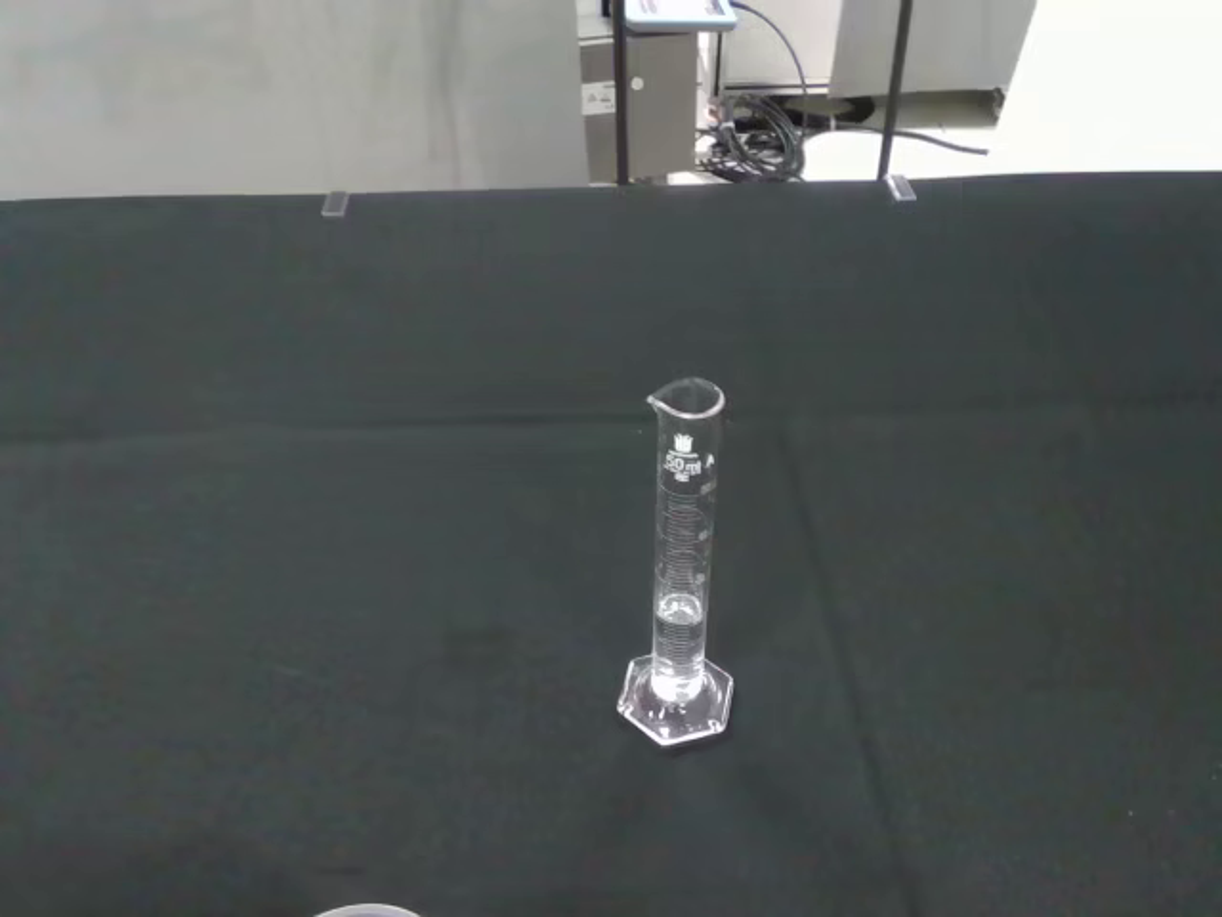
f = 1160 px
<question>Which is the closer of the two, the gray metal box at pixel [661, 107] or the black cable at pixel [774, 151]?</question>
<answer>gray metal box</answer>
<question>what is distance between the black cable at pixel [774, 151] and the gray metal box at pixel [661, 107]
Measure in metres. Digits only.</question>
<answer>0.542</answer>
